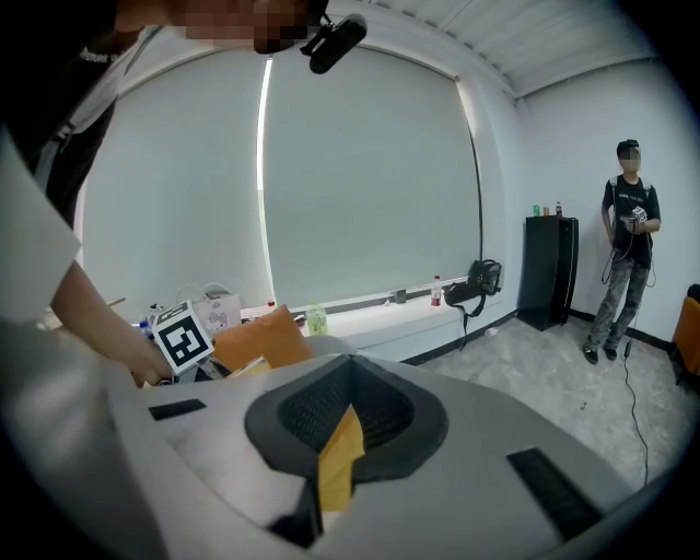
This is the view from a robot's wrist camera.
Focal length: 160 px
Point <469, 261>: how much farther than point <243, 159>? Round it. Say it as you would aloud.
Fifty-six centimetres
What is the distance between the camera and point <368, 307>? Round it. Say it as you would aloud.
One hundred six centimetres
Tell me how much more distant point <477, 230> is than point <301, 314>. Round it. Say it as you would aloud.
Thirty-seven centimetres
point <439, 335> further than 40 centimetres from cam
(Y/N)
Y
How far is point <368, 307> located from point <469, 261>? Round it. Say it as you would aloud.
One hundred six centimetres
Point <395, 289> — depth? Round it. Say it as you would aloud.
One hundred ten centimetres
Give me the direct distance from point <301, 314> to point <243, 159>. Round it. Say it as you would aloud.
Ninety-nine centimetres
